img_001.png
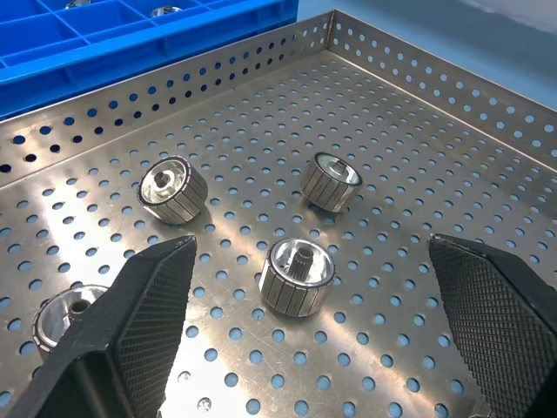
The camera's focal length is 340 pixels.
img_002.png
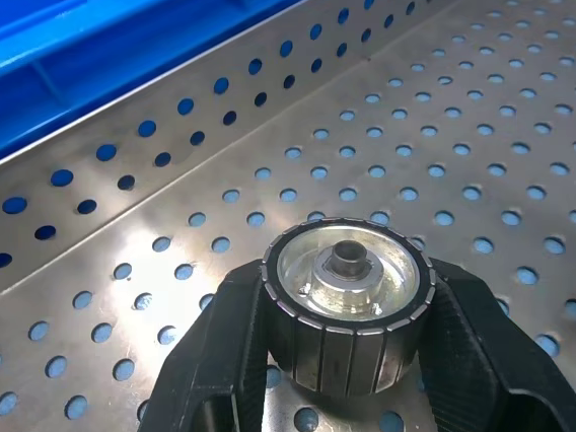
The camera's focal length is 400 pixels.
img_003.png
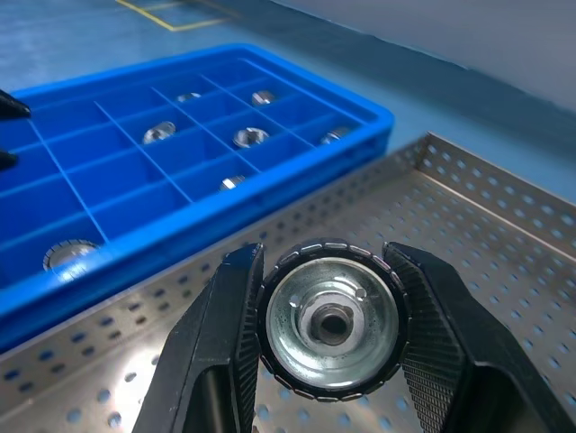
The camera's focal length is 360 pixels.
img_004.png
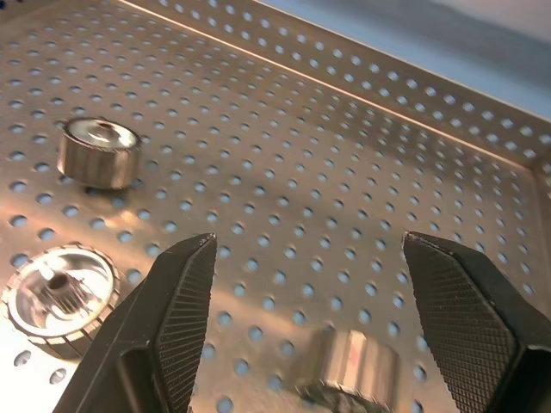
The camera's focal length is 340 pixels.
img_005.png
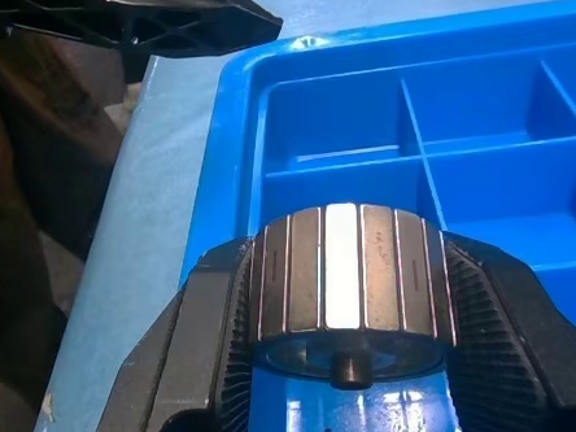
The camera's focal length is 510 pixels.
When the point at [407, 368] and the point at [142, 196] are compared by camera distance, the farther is the point at [142, 196].
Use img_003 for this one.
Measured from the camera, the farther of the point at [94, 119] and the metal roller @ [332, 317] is the point at [94, 119].
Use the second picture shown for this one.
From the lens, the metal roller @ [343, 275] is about 8.2 cm away.
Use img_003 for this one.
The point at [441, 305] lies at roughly 6.7 cm from the camera.
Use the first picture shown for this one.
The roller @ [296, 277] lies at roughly 17.1 cm from the camera.
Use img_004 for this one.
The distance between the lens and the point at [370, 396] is 11.5 cm.
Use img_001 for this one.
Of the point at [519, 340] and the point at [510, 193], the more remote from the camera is the point at [510, 193].
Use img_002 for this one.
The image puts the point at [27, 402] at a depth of 11.4 cm.
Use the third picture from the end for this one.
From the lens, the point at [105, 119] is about 36.8 cm away.
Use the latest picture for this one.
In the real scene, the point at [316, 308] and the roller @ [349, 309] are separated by 0.5 cm, point to point.
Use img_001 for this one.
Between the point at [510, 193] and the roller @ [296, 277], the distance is 20.6 cm.
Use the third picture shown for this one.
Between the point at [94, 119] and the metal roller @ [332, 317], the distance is 38.4 cm.
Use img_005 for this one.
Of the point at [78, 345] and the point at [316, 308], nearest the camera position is the point at [316, 308].
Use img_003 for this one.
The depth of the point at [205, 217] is 22.4 cm.
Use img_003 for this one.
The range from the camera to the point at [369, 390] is 7.9 cm.
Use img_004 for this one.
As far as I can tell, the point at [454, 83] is 28.5 cm from the camera.
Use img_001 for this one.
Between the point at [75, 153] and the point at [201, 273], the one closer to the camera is the point at [201, 273].
